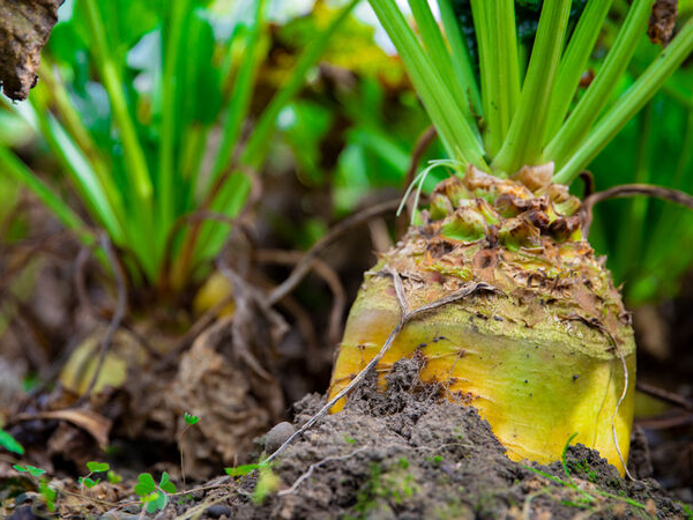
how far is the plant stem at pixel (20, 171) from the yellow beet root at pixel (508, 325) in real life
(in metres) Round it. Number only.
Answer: 0.33
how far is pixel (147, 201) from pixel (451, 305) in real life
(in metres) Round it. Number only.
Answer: 0.24
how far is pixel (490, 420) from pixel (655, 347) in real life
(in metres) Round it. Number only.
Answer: 0.37
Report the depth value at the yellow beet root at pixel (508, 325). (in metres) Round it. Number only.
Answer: 0.31
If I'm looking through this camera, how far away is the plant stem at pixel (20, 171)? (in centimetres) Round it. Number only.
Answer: 49
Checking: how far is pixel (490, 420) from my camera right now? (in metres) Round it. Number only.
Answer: 0.30
